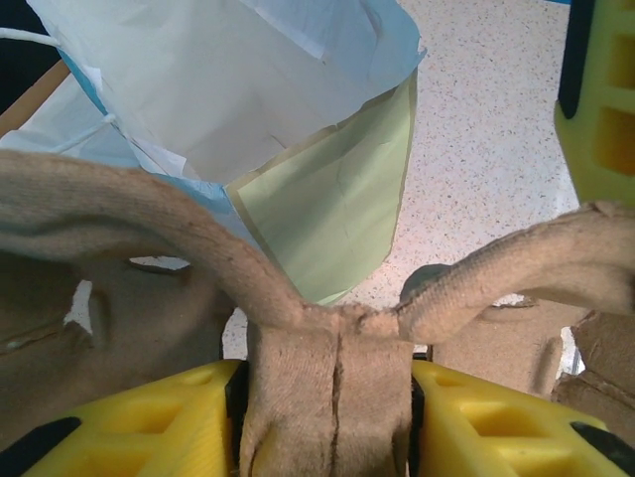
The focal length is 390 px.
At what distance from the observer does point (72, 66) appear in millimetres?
193

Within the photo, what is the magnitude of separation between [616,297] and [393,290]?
335mm

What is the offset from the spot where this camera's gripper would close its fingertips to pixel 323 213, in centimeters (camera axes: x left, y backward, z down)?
(-0.2, -11.9, -4.8)

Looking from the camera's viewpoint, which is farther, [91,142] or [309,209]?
[91,142]

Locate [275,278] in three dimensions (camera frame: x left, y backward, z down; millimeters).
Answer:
(7, -62, 7)

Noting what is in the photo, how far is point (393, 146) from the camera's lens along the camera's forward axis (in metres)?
0.210

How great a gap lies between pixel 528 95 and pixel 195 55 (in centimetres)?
39.2

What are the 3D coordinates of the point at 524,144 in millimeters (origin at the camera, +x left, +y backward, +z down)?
(-241, -447, -109)

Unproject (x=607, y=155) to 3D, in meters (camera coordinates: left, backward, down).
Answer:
(-0.052, -0.069, -0.015)

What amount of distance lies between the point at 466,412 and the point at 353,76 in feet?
0.671

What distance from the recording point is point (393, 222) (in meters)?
0.316

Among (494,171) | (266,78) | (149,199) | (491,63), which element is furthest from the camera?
(491,63)

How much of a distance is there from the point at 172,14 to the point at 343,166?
8.50 inches

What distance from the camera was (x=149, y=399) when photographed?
0.231ft

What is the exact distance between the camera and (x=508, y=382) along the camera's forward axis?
10.8cm

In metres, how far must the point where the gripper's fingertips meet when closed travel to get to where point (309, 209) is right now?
0.115

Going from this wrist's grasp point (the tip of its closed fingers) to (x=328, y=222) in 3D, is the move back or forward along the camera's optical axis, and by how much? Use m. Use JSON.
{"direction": "forward", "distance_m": 0.132}

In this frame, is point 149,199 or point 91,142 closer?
point 149,199

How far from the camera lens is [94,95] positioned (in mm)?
184

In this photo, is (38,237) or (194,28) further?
(194,28)

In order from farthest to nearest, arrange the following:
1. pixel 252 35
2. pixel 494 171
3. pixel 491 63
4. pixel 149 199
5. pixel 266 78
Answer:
1. pixel 491 63
2. pixel 494 171
3. pixel 266 78
4. pixel 252 35
5. pixel 149 199

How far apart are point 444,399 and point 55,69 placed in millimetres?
599

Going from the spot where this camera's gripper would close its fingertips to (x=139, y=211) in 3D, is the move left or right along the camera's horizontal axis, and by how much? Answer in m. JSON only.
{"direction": "left", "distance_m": 0.028}

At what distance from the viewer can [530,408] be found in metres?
0.066

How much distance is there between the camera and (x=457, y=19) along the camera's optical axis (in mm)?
531

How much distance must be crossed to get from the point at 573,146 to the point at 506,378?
66mm

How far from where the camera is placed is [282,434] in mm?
65
